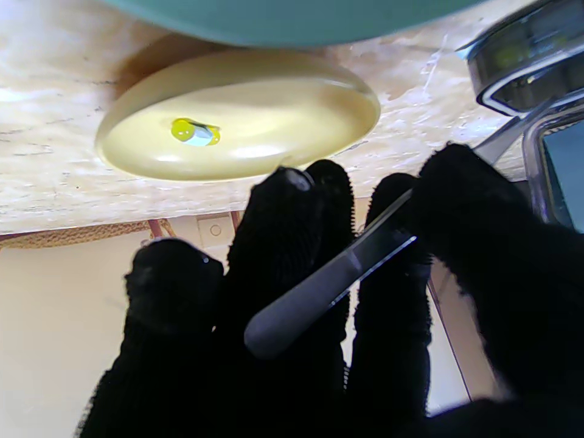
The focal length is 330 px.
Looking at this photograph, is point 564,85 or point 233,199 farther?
point 233,199

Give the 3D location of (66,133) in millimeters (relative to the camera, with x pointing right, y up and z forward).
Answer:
(-91, 35, 136)

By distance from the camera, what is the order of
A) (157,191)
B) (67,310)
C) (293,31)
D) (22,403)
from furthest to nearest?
(67,310)
(22,403)
(157,191)
(293,31)

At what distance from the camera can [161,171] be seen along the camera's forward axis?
0.487ft

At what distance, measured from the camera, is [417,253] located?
0.107 metres

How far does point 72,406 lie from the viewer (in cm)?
32.9

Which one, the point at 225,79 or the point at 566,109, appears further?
the point at 566,109

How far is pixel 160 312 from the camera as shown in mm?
68

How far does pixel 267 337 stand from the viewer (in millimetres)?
74

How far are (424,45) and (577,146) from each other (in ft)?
0.281

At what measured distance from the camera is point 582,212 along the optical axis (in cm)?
13.5

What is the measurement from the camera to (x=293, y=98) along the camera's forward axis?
127mm

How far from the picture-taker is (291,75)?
3.36 inches

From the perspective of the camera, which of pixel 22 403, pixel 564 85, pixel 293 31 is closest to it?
pixel 293 31

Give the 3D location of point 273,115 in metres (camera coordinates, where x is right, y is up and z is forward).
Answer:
(-0.008, 0.043, 0.137)

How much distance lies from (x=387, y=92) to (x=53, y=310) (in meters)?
0.380

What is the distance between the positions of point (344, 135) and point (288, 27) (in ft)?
0.276

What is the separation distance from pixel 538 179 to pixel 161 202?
0.922 feet

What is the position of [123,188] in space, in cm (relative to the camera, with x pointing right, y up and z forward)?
(-11.8, 2.1, 23.5)

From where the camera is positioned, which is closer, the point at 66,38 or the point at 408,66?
the point at 66,38

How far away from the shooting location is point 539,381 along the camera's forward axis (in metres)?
0.050

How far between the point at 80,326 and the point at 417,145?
37.6 centimetres

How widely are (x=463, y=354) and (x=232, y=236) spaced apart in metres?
0.422
